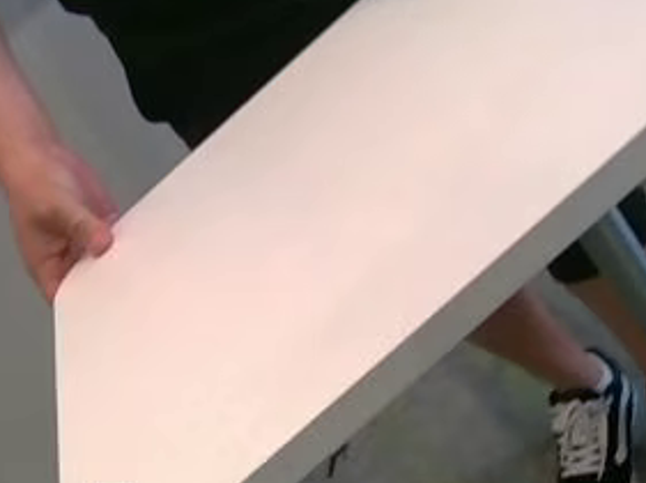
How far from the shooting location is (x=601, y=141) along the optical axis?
315mm

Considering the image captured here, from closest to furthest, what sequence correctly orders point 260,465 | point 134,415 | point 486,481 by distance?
point 260,465 < point 134,415 < point 486,481

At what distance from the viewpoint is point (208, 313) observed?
42.3 cm

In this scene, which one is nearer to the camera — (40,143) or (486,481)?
(40,143)

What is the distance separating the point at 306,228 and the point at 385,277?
0.089m

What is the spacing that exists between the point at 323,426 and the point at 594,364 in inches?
38.41

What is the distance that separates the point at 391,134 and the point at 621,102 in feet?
0.445

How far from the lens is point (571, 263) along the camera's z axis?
101.8 cm

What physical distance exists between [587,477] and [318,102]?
794mm

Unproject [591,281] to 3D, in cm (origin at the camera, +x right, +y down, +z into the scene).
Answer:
(29.7, 4.6, 102.4)

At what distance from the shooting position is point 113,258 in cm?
58.8

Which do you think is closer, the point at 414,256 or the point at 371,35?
the point at 414,256

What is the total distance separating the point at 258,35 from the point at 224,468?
23.32 inches

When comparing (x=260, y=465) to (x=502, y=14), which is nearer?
(x=260, y=465)

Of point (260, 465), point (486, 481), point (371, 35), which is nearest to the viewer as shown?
point (260, 465)

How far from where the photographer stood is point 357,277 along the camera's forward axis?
355 mm

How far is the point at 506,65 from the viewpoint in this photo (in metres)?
0.413

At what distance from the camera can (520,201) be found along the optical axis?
0.320 meters

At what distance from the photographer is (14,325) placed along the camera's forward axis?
1.447 meters

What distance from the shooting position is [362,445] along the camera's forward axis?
155.6 centimetres

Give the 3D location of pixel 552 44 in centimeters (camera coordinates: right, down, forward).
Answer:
(9.8, -8.4, 39.8)

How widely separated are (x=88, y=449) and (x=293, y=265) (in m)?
0.124

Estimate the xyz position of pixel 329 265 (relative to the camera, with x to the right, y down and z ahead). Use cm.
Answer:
(0.3, 1.0, 37.9)
